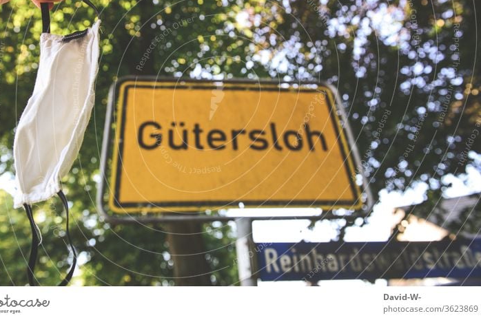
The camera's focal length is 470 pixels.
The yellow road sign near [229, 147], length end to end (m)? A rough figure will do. 0.9 metres
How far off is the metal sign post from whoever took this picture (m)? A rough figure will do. 1.7 metres
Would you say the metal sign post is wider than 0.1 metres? nope
